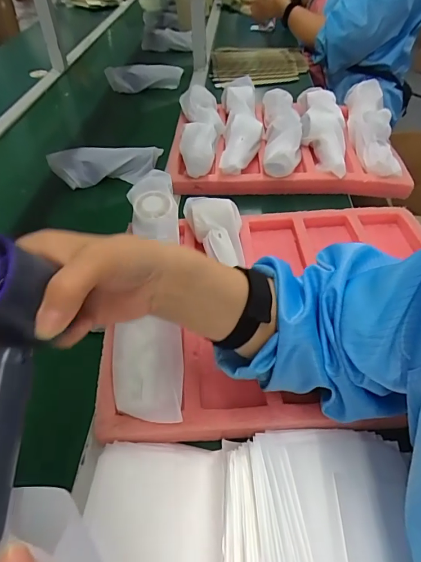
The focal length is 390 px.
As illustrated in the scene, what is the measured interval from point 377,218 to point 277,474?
0.41 m

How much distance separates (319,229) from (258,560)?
43.3 centimetres

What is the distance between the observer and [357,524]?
333mm

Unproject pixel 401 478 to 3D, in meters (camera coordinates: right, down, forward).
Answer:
(0.173, 0.180, 0.358)

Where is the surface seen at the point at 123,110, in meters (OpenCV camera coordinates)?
(-0.240, -0.471, 1.089)

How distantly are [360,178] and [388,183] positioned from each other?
0.158 ft

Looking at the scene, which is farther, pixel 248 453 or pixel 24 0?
pixel 24 0

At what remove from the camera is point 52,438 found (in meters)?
0.39

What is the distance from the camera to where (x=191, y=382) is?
0.42m

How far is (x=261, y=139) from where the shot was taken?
75.1cm

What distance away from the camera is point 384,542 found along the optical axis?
1.067ft

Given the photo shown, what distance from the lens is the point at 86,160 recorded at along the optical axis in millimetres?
701

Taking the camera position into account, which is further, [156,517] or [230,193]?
[230,193]

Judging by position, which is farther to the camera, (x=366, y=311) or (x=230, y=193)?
(x=230, y=193)

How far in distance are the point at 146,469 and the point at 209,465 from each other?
5.7 centimetres

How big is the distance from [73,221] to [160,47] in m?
0.85

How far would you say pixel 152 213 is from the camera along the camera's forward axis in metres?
0.53

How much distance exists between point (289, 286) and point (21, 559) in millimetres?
268

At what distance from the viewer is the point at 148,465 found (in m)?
0.36

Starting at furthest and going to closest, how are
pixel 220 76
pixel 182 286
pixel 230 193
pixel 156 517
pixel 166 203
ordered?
pixel 220 76
pixel 230 193
pixel 166 203
pixel 156 517
pixel 182 286

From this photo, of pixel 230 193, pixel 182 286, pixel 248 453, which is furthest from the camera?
pixel 230 193

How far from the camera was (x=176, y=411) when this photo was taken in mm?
379

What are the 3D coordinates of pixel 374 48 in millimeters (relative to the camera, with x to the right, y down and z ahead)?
(470, -667, 1135)
